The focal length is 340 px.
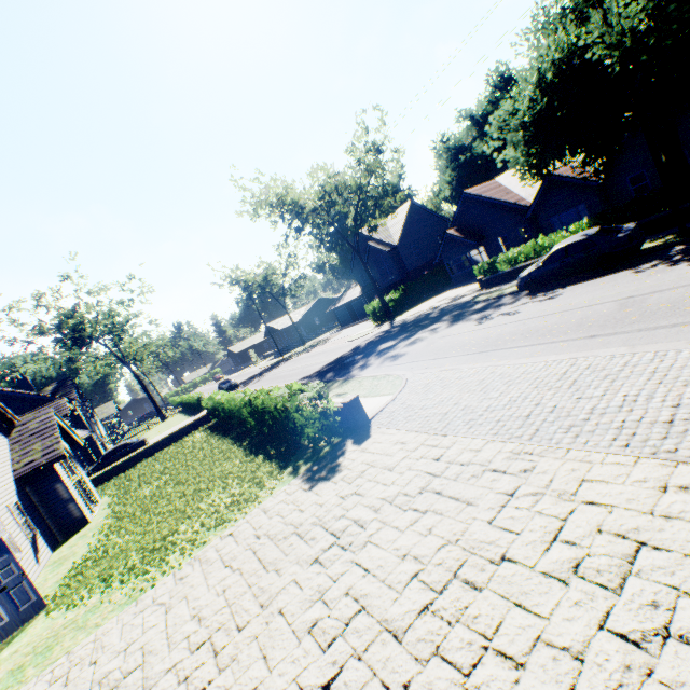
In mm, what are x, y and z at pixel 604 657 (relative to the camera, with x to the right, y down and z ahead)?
(2155, 2594, 2867)

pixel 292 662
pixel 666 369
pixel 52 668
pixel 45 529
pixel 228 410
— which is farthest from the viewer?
pixel 228 410

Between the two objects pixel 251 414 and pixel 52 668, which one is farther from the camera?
pixel 251 414

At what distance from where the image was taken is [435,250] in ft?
146

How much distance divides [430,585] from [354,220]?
33.5 m

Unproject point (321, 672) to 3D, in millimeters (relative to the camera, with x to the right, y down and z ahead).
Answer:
(-261, 3686, 3887)

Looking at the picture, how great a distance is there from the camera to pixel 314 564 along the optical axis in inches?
222

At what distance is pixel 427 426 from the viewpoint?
8.38 metres

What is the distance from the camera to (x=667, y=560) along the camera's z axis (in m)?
3.31

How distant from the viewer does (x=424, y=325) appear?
2208 centimetres

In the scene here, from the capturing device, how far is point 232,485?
1085cm

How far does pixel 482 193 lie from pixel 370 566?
33.2 metres

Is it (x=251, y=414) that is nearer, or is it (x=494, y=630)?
(x=494, y=630)

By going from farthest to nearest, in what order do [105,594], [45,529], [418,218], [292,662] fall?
[418,218]
[45,529]
[105,594]
[292,662]

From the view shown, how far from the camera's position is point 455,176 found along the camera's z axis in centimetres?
6538

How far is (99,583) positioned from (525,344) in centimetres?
1323

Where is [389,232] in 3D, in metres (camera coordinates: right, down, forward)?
(5.72, -14.41, 44.12)

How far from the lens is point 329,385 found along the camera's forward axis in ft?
59.0

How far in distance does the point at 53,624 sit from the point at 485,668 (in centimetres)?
994

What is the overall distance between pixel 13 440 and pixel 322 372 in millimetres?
15735

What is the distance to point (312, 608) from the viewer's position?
4.80 metres

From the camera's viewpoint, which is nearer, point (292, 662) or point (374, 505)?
point (292, 662)

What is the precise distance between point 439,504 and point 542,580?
1991 millimetres
